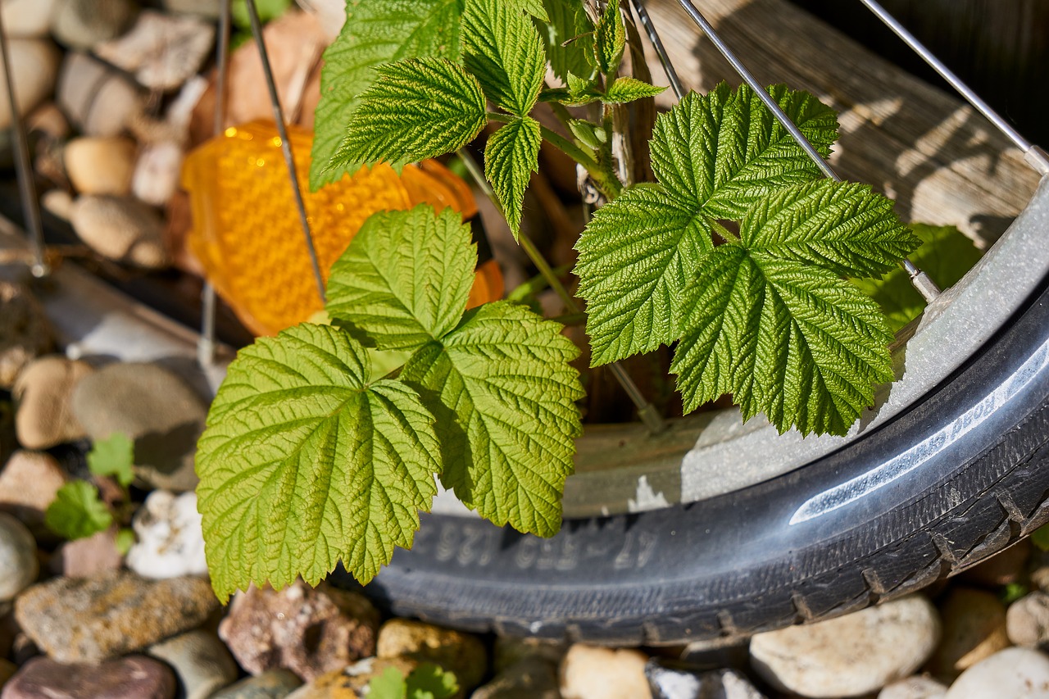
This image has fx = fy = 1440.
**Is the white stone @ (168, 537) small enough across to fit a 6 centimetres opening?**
Yes

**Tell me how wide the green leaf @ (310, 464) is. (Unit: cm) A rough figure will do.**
5

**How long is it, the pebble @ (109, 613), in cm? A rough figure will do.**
5

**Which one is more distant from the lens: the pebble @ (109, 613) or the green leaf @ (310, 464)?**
pebble

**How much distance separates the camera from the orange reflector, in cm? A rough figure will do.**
39

